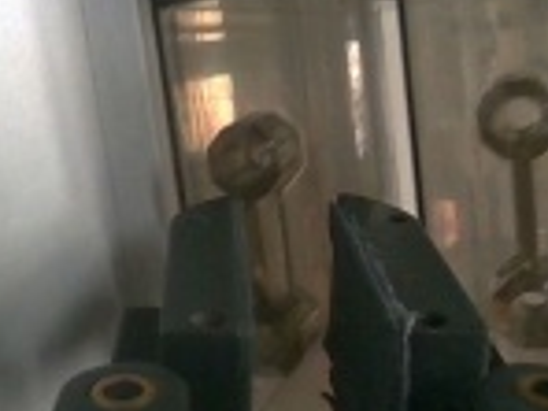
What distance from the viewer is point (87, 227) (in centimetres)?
10.4

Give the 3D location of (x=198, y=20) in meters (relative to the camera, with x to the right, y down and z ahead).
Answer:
(-0.010, -0.024, 0.105)

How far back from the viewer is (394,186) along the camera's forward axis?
0.101 metres

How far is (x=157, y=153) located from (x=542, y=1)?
52 millimetres

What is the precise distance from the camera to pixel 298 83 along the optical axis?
0.336 ft

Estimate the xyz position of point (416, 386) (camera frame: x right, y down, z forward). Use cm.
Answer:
(1.3, 1.6, 7.3)

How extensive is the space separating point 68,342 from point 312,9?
5.2cm

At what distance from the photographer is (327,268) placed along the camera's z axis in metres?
0.103

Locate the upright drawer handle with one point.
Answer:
(261,220)

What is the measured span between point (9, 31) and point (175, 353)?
0.045 meters

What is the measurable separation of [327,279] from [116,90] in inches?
1.41

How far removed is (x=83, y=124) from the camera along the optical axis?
0.342 feet

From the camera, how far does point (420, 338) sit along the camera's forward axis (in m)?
0.072

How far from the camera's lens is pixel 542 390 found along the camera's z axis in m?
0.069

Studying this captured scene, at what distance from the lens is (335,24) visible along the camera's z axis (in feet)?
0.330
